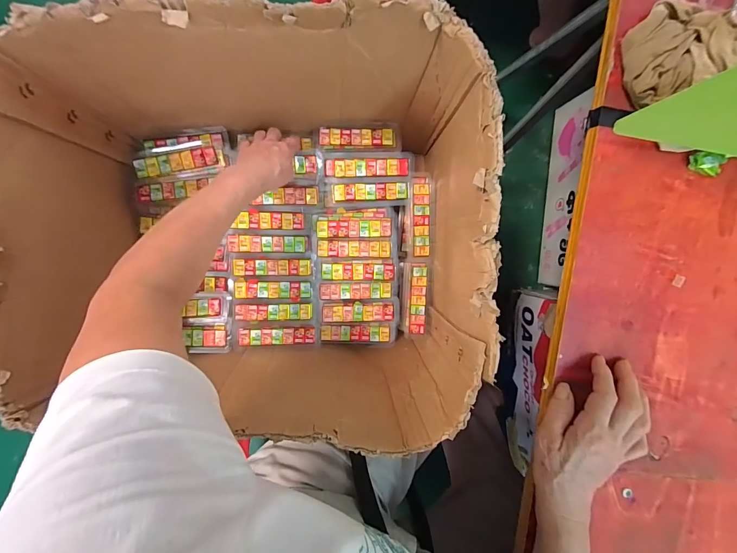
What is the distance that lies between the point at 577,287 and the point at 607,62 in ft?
0.71

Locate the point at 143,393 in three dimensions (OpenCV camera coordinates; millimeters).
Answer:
(-142, 74, 211)

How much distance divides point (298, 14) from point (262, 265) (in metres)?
0.34

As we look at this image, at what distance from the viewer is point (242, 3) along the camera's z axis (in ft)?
1.04

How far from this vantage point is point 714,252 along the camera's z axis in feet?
1.12

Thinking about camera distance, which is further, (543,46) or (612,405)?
(543,46)

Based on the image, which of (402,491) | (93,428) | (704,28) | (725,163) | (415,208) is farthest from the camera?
(415,208)

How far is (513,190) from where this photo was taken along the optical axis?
3.509ft

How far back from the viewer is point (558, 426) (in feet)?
1.03

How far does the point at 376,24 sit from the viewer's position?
1.180 feet

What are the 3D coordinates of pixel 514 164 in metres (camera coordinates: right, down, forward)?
(0.458, -0.353, 1.055)

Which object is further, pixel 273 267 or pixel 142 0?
pixel 273 267

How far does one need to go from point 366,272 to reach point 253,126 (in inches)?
11.84

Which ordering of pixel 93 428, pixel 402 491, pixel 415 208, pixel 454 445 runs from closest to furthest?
pixel 93 428 < pixel 402 491 < pixel 415 208 < pixel 454 445

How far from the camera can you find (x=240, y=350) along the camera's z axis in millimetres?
544

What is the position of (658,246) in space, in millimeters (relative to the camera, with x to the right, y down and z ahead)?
(292, -30, 338)

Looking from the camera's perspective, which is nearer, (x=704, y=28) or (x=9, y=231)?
(x=704, y=28)

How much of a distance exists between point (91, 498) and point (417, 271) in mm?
505

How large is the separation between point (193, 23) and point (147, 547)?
420 mm

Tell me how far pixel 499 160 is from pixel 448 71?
0.14m

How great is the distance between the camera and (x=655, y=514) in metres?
0.36

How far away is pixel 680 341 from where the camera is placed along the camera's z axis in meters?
0.35

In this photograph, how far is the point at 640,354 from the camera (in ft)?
1.14
